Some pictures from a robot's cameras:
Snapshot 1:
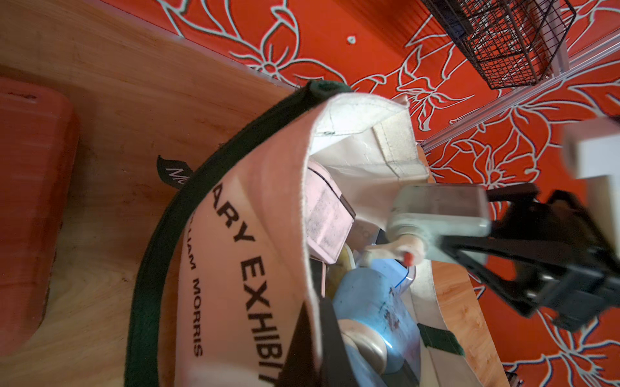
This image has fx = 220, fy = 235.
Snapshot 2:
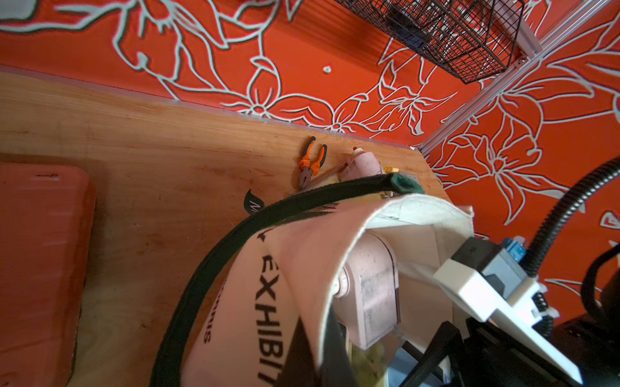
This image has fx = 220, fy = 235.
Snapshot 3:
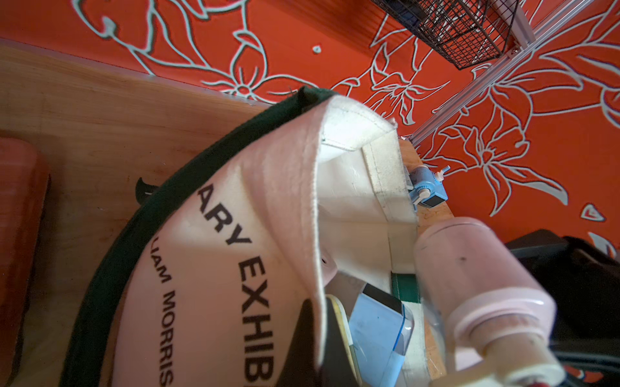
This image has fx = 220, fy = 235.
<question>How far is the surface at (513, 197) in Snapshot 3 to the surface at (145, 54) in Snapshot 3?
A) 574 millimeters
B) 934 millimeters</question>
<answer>B) 934 millimeters</answer>
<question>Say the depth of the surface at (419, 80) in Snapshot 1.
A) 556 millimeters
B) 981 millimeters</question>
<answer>A) 556 millimeters</answer>
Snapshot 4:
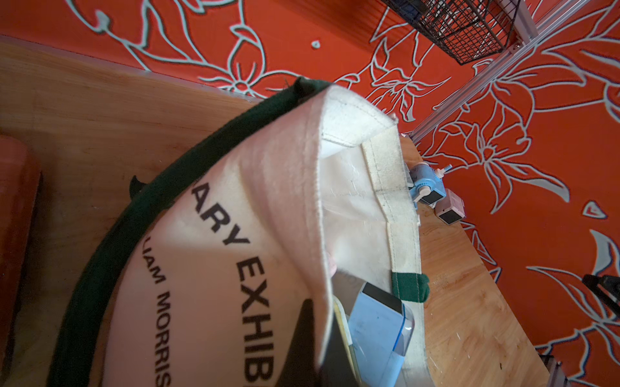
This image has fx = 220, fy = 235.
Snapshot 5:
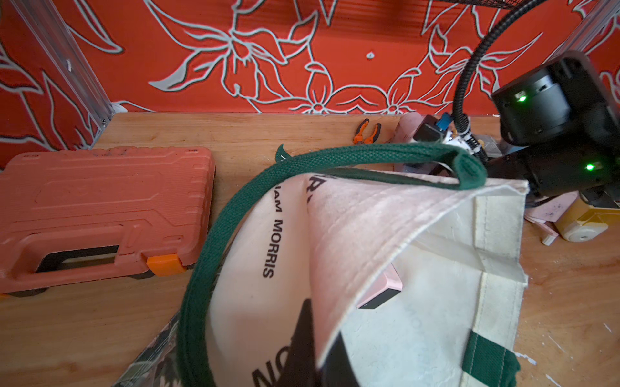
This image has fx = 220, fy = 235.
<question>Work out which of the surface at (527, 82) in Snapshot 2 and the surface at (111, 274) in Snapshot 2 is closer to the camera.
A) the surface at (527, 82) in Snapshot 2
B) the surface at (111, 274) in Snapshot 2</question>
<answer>B) the surface at (111, 274) in Snapshot 2</answer>
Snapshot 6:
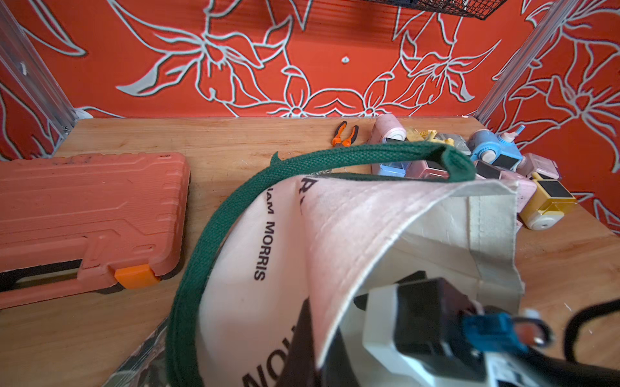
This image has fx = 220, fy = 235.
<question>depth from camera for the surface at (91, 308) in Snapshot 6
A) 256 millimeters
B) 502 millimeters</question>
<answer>A) 256 millimeters</answer>
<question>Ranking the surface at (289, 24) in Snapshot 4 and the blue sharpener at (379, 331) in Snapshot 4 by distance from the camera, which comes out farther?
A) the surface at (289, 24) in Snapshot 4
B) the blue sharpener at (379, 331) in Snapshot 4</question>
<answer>A) the surface at (289, 24) in Snapshot 4</answer>
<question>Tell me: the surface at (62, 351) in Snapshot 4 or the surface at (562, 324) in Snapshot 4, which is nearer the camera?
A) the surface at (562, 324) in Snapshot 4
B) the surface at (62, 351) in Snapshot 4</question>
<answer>B) the surface at (62, 351) in Snapshot 4</answer>
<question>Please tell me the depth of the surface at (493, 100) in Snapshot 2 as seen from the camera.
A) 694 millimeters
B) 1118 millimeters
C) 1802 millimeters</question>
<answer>A) 694 millimeters</answer>
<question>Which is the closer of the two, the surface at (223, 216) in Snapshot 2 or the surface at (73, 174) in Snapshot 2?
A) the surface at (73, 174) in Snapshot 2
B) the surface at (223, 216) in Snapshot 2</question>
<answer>A) the surface at (73, 174) in Snapshot 2</answer>
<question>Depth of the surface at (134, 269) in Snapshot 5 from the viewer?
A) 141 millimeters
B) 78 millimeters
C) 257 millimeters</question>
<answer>C) 257 millimeters</answer>
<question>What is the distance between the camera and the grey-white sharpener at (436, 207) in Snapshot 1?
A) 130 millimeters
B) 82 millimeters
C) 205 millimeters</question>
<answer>C) 205 millimeters</answer>
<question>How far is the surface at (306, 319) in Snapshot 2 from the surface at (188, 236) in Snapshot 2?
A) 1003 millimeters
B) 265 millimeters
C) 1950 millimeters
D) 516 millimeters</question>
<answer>B) 265 millimeters</answer>
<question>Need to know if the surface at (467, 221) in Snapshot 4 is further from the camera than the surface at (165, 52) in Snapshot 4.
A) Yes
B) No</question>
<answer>A) Yes</answer>
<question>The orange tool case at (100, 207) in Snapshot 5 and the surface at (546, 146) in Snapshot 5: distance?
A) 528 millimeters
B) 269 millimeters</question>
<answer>A) 528 millimeters</answer>
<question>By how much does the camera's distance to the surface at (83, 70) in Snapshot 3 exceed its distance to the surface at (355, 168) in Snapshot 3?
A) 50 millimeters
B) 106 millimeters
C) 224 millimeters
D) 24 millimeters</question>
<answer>B) 106 millimeters</answer>
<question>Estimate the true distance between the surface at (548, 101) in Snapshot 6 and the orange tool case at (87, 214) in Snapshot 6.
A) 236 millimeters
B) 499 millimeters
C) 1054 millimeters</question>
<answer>C) 1054 millimeters</answer>
